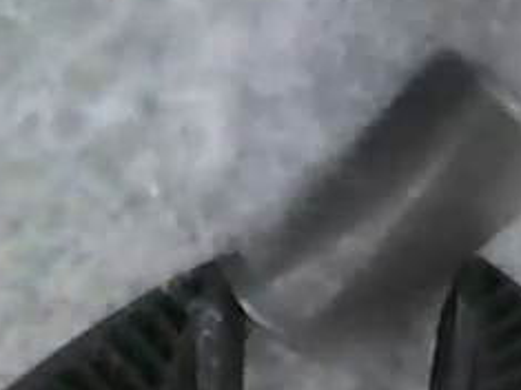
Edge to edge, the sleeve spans 2 cm.
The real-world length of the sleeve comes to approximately 4 cm.
